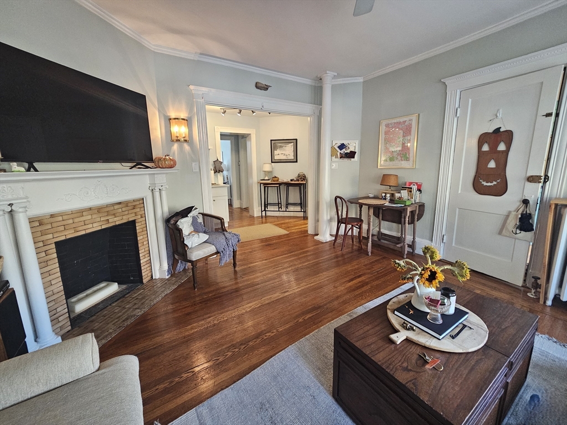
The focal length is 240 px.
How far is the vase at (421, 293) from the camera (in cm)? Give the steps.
Edge pixels: (418, 276), (418, 309)
Real span ≈ 19.2 cm
Span in the image = 309 - 276 = 33 px
Distance from the camera = focal length · real span / span in the image = 240 · 19.2 / 33 = 139.6 cm
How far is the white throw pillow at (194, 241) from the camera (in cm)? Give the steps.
Edge pixels: (185, 244), (207, 234)
Real span ≈ 26.6 cm
Span in the image = √((207 - 185)² + (244 - 234)²) = 24 px
Distance from the camera = focal length · real span / span in the image = 240 · 26.6 / 24 = 266.0 cm
